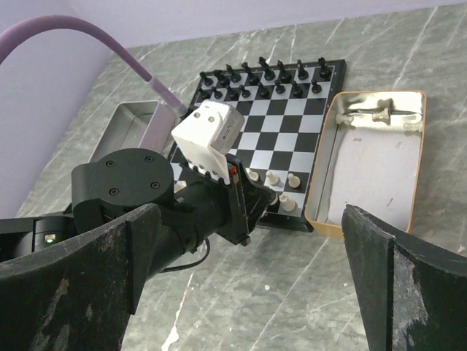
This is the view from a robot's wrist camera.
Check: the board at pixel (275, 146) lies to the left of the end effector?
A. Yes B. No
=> B
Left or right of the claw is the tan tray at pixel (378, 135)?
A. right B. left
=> A
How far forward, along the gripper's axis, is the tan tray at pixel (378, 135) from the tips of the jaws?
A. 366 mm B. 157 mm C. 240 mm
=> C
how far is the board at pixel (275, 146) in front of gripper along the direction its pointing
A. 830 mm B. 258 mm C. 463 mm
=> B
